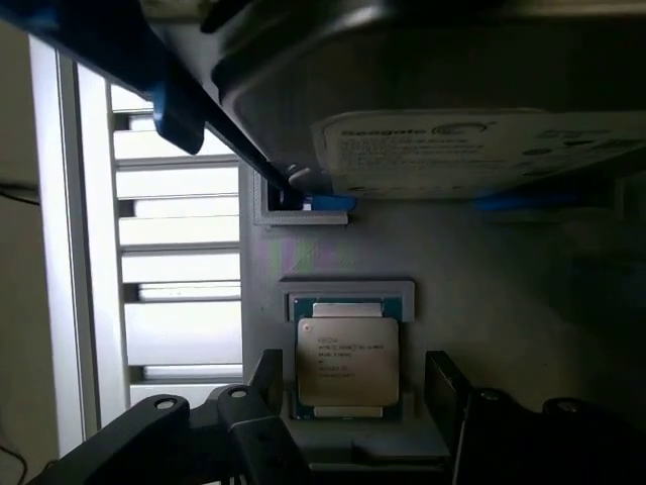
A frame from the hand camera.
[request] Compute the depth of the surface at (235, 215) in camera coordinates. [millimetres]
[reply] Approximately 182mm.
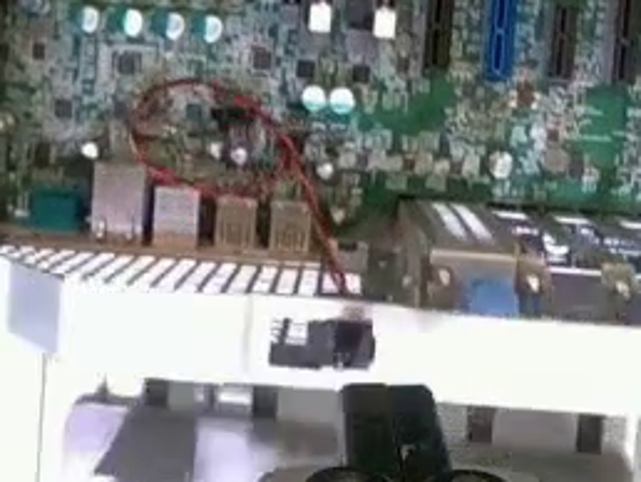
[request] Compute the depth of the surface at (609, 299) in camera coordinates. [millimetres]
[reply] Approximately 212mm.
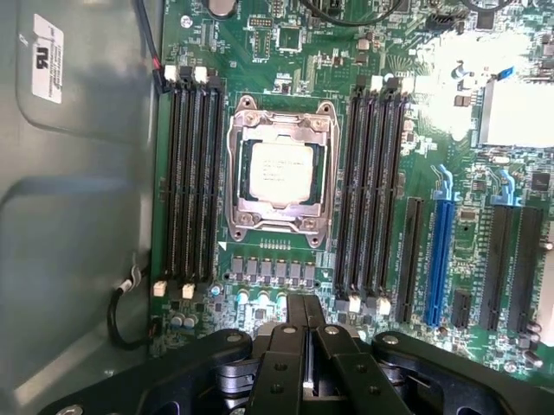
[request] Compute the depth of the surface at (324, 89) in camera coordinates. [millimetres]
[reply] Approximately 237mm.
